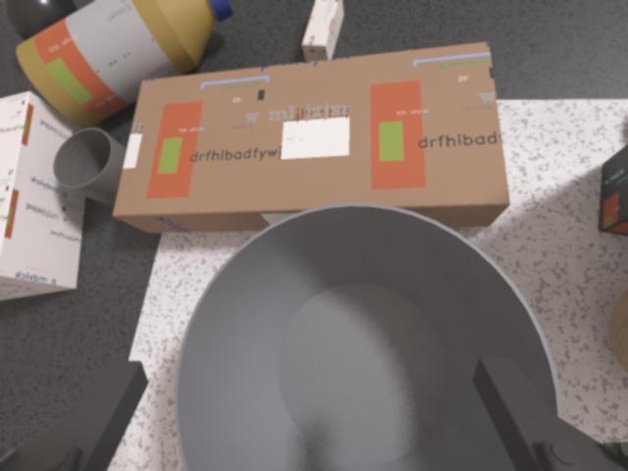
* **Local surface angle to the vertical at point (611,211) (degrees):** 0
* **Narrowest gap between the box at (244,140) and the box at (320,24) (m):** 0.029
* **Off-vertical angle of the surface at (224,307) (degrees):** 8
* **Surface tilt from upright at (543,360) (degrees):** 1
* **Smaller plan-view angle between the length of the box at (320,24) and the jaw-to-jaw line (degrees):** 75
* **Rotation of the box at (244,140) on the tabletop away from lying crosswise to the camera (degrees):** 2
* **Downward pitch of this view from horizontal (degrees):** 70
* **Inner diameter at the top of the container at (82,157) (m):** 0.042
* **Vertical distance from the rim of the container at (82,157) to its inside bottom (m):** 0.042
